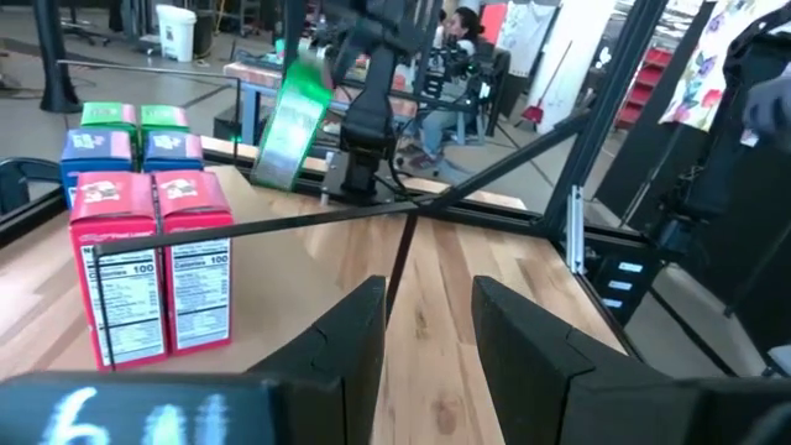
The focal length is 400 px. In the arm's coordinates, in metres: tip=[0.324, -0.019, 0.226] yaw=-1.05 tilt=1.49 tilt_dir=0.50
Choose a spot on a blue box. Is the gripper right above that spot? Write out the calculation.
Blue box: pixel (97, 150)
Where the gripper would land: below the picture
Error right in the picture ~ -0.228 m
Error up in the picture ~ 0.196 m
Picture right, in the arm's axes = (cos(yaw), sin(yaw)) = (cos(-1.05), sin(-1.05)) = (0.498, -0.867)
Picture up, in the arm's axes = (-sin(yaw), cos(yaw)) = (0.867, 0.498)
Move = error right * picture right + error up * picture up = -0.228 * (0.498, -0.867) + 0.196 * (0.867, 0.498) = (0.056, 0.295) m
Target = tip + move = (0.324, -0.019) + (0.056, 0.295) = (0.380, 0.276) m
Length of the move = sqrt(0.056**2 + 0.295**2) = 0.300 m
Lined up (within 0.02 m)? 0.300 >= 0.02, so no
